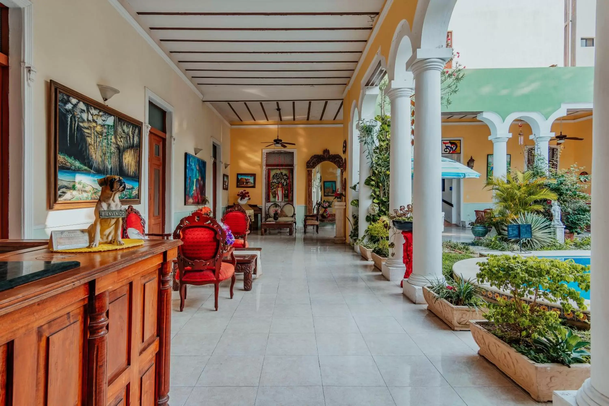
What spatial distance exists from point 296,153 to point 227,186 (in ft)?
9.32

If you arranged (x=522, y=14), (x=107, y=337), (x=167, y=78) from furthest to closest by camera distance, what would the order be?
(x=522, y=14) > (x=167, y=78) > (x=107, y=337)

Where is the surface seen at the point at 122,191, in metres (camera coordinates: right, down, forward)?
(-0.85, -0.06, 1.55)

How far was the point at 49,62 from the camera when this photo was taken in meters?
3.46

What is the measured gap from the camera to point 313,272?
5676mm

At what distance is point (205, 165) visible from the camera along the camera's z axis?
9.57 m

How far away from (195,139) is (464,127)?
10191mm

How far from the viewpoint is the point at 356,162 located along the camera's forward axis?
26.8 ft

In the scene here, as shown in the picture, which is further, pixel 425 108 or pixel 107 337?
pixel 425 108

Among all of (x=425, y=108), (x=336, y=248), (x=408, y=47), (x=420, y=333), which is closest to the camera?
(x=420, y=333)

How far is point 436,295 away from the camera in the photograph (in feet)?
11.2

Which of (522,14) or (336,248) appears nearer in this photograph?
(336,248)

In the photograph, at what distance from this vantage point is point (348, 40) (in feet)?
20.0

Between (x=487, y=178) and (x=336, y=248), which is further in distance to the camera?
(x=487, y=178)

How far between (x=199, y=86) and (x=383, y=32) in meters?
5.25

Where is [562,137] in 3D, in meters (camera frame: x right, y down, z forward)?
(7.97, -2.03, 10.31)

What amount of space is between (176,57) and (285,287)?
519cm

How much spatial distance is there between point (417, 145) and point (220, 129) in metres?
8.95

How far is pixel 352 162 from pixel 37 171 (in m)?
6.25

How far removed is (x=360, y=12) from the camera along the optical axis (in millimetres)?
5176

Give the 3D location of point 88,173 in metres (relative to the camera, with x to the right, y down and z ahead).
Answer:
(-2.65, -0.37, 4.08)

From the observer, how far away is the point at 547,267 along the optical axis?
85.3 inches

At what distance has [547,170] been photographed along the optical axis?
862 cm
